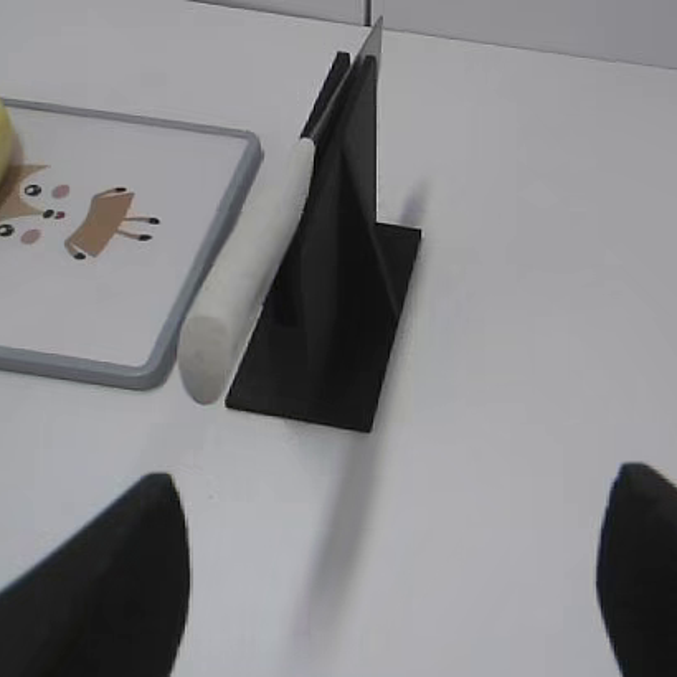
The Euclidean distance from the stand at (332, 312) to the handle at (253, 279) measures 13.9 centimetres.
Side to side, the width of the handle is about 2.1 centimetres.
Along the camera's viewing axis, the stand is 42.3 centimetres out.
